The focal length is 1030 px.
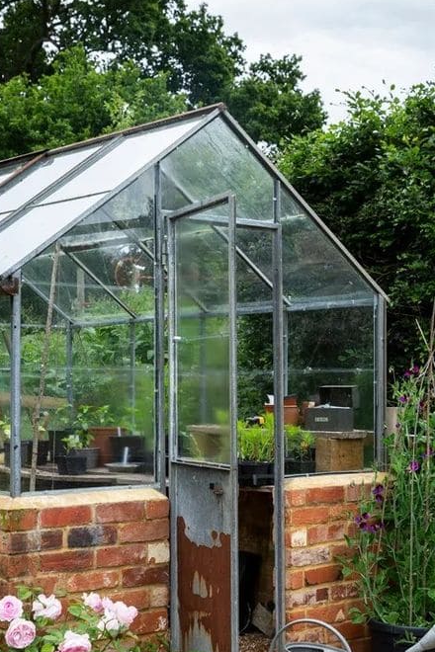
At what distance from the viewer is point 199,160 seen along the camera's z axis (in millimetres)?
4993

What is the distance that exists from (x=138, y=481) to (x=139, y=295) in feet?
2.80

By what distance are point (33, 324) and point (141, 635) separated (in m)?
1.46

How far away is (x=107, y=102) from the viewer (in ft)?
45.9

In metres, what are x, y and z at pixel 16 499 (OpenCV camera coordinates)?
(-0.82, 0.70, 4.16)

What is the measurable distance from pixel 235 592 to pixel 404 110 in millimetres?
4856

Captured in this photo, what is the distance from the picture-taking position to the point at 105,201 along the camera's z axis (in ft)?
15.0

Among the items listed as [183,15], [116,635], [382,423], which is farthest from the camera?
[183,15]

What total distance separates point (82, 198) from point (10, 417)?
1075mm

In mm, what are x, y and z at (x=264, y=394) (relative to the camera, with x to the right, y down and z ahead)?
(245, 359, 5391)

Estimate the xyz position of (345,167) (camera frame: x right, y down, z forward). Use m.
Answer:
(1.02, -1.26, 8.30)

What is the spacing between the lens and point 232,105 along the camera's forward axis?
60.7 ft

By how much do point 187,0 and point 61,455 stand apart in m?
17.0

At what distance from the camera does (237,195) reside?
5.14 metres

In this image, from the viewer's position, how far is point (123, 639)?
4415mm

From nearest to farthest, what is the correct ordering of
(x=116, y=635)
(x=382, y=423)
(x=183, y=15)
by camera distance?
1. (x=116, y=635)
2. (x=382, y=423)
3. (x=183, y=15)

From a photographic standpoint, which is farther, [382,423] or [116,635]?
[382,423]

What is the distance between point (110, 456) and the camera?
181 inches

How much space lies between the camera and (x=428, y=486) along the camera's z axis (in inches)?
195

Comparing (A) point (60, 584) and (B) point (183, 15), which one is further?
(B) point (183, 15)

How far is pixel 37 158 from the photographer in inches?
232

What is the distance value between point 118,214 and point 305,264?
121cm

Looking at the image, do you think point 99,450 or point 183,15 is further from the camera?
point 183,15
